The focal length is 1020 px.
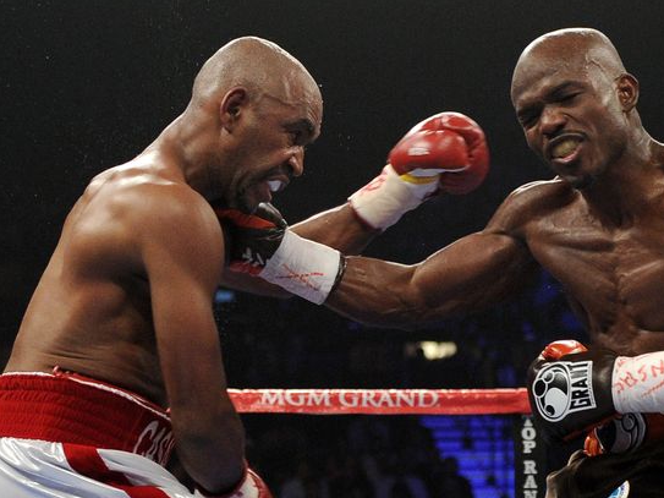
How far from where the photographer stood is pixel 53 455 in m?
1.48

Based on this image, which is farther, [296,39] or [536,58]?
[296,39]

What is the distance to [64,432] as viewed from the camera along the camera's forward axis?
59.8 inches

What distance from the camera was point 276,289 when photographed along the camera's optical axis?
2424mm

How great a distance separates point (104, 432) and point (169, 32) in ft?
19.1

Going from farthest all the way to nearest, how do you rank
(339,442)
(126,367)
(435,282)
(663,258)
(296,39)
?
(296,39), (339,442), (435,282), (663,258), (126,367)

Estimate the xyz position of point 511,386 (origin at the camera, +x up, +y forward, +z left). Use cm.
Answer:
(-87, 637, -114)

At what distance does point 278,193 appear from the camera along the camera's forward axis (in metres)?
7.01

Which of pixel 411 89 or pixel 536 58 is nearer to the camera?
pixel 536 58

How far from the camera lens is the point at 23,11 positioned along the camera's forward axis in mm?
7135

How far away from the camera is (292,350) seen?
6638 millimetres

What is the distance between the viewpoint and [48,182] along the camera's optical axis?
23.7ft

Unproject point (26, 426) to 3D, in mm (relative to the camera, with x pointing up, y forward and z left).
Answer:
(-263, 1531, 453)

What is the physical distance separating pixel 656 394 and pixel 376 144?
18.9 feet

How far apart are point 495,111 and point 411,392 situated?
466cm

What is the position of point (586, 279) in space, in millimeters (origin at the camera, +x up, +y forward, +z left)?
(-64, 2115, -536)

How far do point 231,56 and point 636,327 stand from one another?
960mm

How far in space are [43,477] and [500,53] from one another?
6.43 meters

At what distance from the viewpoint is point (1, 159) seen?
7.21m

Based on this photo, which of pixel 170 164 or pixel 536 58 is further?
pixel 536 58

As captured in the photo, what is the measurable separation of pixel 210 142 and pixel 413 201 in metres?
0.80

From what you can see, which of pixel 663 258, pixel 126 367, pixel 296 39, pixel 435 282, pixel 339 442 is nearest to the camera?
pixel 126 367

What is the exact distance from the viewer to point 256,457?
566 centimetres
